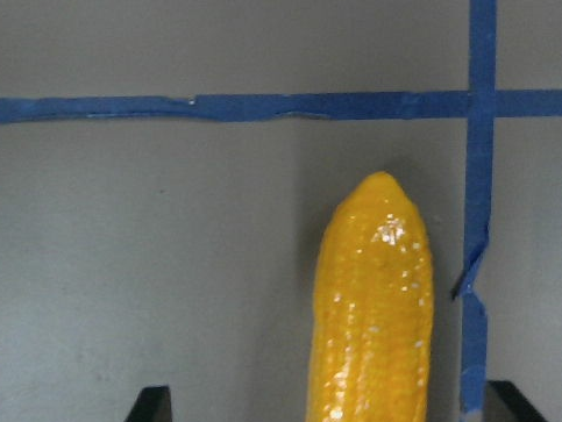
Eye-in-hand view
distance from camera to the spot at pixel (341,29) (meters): 0.190
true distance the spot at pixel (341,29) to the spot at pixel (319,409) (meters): 0.131
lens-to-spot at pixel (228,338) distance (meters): 0.207
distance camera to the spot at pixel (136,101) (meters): 0.193
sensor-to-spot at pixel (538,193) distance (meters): 0.200
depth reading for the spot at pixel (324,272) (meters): 0.179
